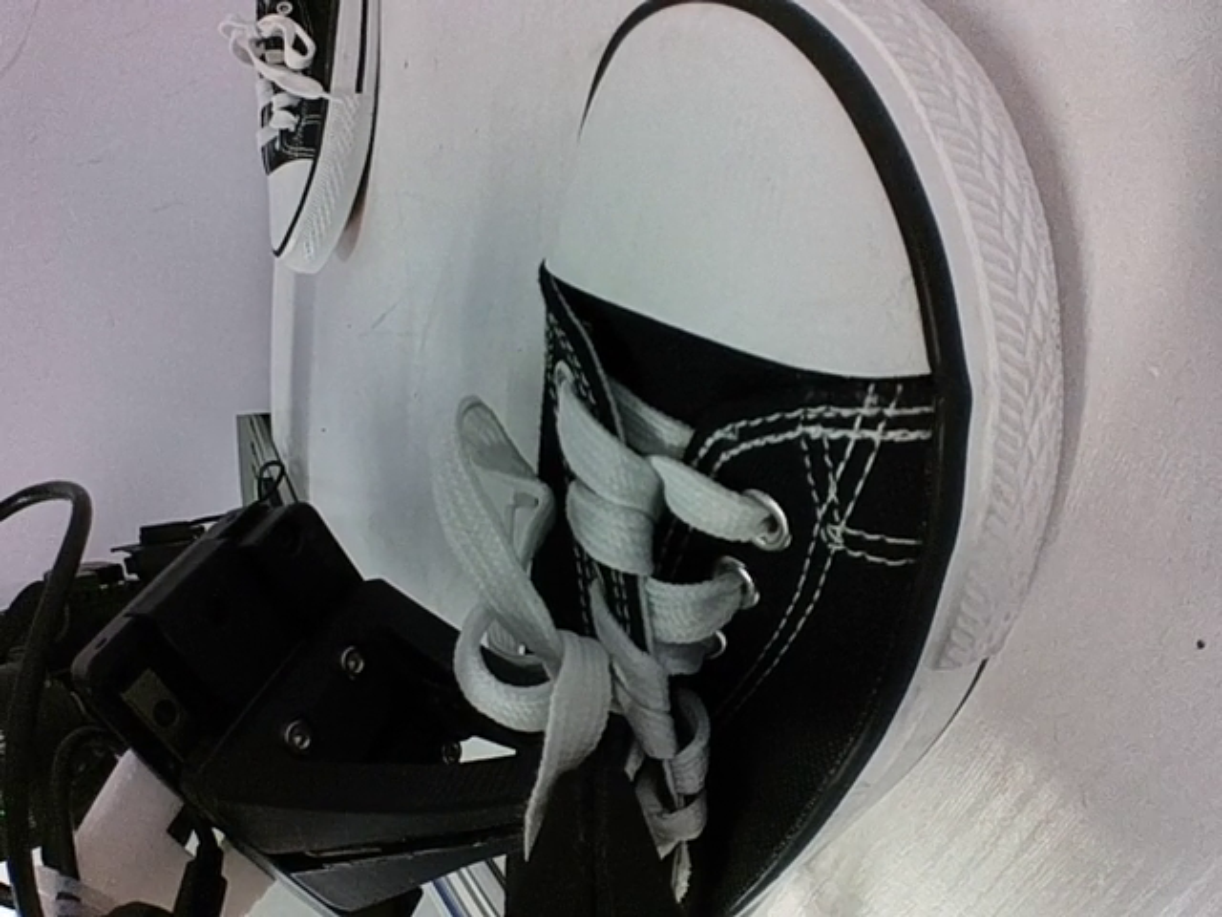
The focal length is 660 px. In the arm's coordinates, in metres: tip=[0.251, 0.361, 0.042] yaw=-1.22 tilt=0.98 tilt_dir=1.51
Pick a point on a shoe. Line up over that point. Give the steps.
Shoe: pixel (799, 438)
Going straight down, the gripper lands at: (674, 760)
Offset right in the image ~ 0.023 m
Offset up in the image ~ 0.055 m
Image right, in the arm's axes = (cos(yaw), sin(yaw)) = (cos(-1.22), sin(-1.22)) = (0.344, -0.939)
Image up, in the arm's axes = (-sin(yaw), cos(yaw)) = (0.939, 0.344)
Move = offset right * image right + offset up * image up = 0.023 * (0.344, -0.939) + 0.055 * (0.939, 0.344) = (0.060, -0.003) m
New position = tip + move = (0.251, 0.361) + (0.060, -0.003) = (0.311, 0.358) m
Distance to move = sqrt(0.060**2 + (-0.003)**2) = 0.060 m
Lined up to begin with (within 0.02 m)? 0.060 >= 0.02, so no
